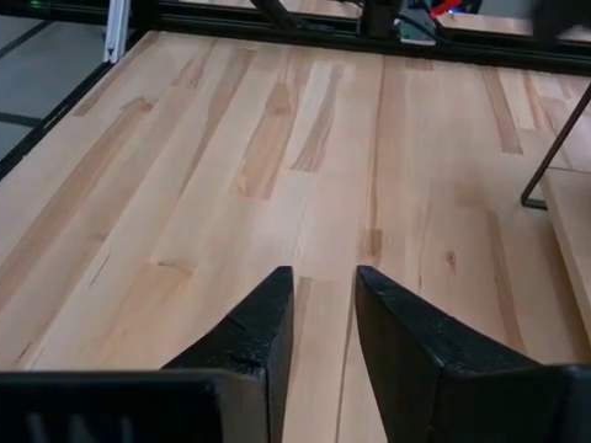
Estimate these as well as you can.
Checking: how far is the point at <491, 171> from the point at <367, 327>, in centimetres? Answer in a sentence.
The point at <367, 327> lies at a distance from the point at <491, 171> of about 39.5 cm.
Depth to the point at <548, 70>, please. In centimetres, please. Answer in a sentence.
The depth of the point at <548, 70> is 57.9 cm.
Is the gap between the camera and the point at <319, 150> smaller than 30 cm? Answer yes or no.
No
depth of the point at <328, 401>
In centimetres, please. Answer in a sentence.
The point at <328, 401> sits 26.7 cm from the camera.
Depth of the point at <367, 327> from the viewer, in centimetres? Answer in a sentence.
Along the camera's viewing axis, the point at <367, 327> is 9.3 cm out.
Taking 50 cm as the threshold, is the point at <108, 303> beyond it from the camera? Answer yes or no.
No
